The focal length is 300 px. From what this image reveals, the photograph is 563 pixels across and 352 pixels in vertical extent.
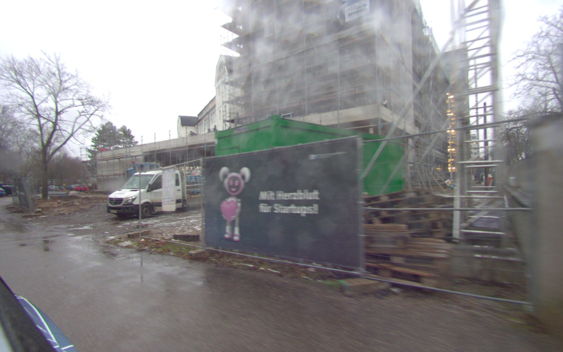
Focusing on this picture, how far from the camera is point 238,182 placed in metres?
5.45

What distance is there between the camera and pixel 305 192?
4488 millimetres

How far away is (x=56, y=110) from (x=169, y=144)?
11.9 meters

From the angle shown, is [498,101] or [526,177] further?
[526,177]

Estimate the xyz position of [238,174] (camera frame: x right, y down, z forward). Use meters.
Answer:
(-0.80, -0.03, 5.47)

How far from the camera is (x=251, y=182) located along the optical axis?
5.19 meters

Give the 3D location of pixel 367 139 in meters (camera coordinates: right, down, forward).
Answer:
(2.54, -1.05, 8.76)

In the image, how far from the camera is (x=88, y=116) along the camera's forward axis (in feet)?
73.6

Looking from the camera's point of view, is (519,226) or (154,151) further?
(154,151)

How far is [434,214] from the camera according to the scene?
520cm

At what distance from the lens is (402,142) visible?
10.3 meters

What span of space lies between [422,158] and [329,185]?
525 cm

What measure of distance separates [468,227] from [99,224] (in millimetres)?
12998

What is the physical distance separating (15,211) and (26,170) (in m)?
53.6

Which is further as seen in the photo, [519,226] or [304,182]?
[519,226]

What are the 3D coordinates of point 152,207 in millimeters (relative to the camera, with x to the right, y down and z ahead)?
(-6203, 1477, 14178)

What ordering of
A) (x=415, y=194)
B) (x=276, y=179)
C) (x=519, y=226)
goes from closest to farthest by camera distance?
(x=276, y=179) < (x=415, y=194) < (x=519, y=226)

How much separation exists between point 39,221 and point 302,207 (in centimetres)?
1411

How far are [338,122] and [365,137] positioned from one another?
11.8 m

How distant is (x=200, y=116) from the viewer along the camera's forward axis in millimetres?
78643

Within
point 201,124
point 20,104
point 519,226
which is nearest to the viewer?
point 519,226

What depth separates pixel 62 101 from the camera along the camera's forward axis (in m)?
23.1

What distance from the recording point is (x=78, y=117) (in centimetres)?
2147
